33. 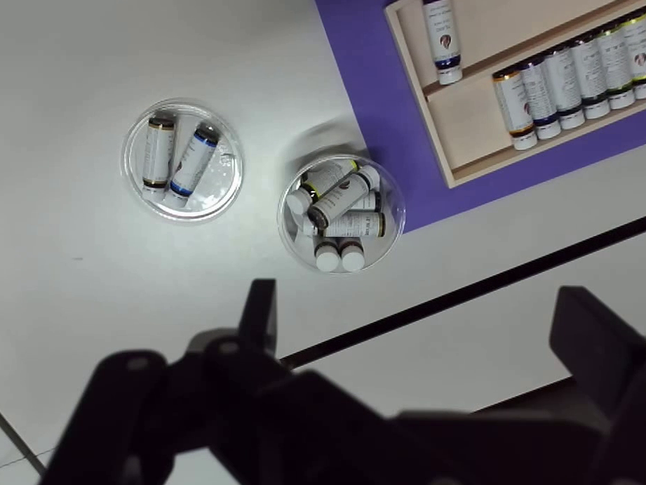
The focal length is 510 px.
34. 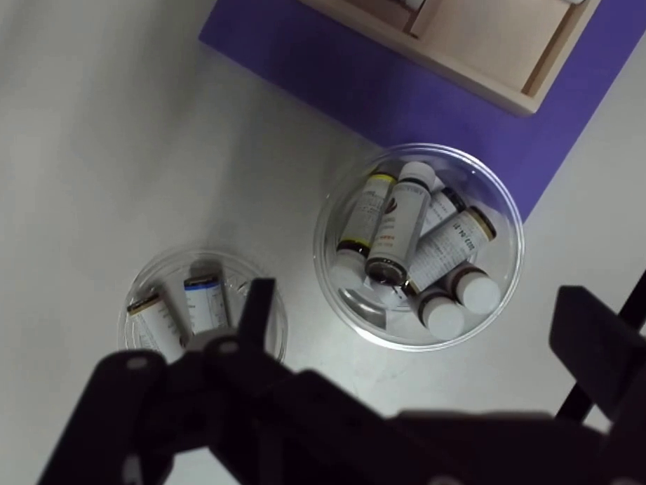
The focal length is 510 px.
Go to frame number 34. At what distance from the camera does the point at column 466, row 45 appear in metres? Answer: 0.346
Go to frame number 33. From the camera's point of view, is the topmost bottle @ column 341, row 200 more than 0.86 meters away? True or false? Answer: false
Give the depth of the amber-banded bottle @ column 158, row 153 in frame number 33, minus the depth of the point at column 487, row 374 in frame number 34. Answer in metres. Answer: 0.119
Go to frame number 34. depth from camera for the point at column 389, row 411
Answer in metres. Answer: 0.377
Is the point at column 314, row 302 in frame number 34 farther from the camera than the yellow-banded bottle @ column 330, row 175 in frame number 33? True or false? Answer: false
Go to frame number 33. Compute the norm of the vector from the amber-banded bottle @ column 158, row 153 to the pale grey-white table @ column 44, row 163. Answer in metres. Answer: 0.125
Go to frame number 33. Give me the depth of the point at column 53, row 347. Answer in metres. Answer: 0.588
